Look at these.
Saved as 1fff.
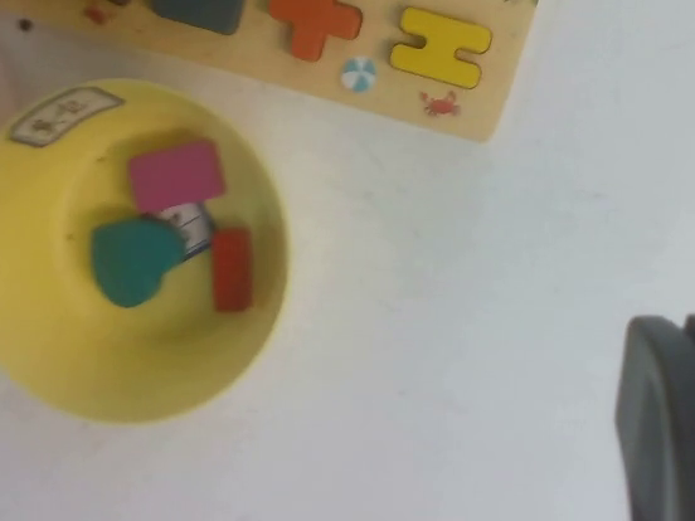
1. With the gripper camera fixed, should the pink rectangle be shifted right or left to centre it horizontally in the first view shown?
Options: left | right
right
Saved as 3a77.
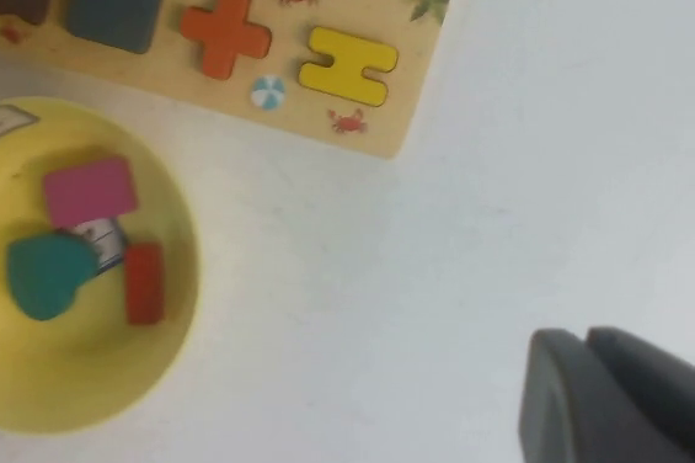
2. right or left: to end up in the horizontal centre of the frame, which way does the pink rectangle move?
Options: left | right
right
